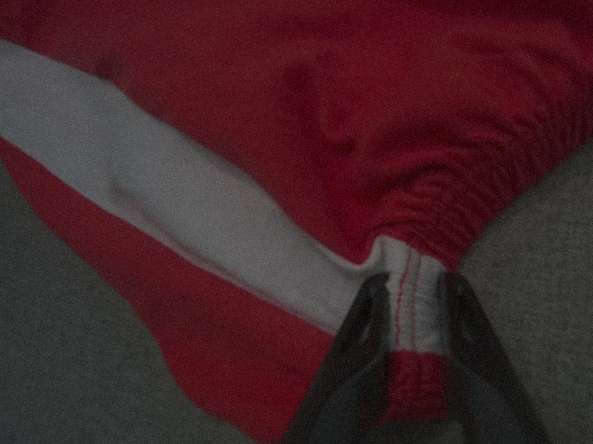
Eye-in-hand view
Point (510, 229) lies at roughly 3.8 inches from the camera.
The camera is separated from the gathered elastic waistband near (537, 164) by 3.7 inches.
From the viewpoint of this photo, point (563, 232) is 3.5 inches away.
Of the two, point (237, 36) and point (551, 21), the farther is point (237, 36).
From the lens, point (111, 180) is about 6.3 inches away.
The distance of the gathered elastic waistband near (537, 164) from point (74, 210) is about 5.6 inches.
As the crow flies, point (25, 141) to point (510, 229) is 6.9 inches.
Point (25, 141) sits 7.5 inches from the camera.
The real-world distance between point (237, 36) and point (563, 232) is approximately 4.5 inches.
